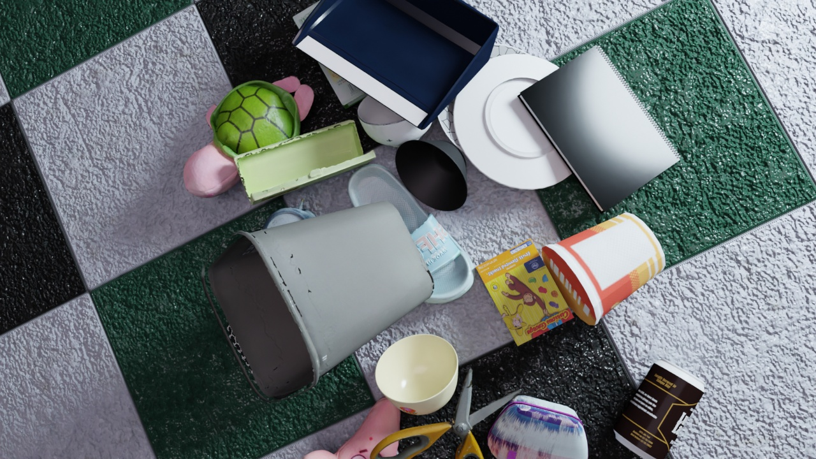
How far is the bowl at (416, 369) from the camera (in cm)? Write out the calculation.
Edge pixels: (375, 374), (458, 374)
True size ≈ 11.8 cm
Size in pixels = 458 - 375 = 83 px
Focal length ≈ 580 px
Distance = focal length · true size / size in pixels = 580 · 11.8 / 83 = 82.5 cm
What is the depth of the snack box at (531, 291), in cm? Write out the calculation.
Edge pixels: (504, 251), (547, 331)
True size ≈ 13.1 cm
Size in pixels = √((547 - 504)² + (331 - 251)²) = 91 px
Distance = focal length · true size / size in pixels = 580 · 13.1 / 91 = 83.5 cm
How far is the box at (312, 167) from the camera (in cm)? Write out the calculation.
Edge pixels: (242, 182), (360, 140)
True size ≈ 18.2 cm
Size in pixels = √((360 - 242)² + (182 - 140)²) = 125 px
Distance = focal length · true size / size in pixels = 580 · 18.2 / 125 = 84.4 cm
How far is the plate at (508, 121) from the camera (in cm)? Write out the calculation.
Edge pixels: (512, 53), (512, 188)
True size ≈ 19.6 cm
Size in pixels = 188 - 53 = 135 px
Distance = focal length · true size / size in pixels = 580 · 19.6 / 135 = 84.2 cm
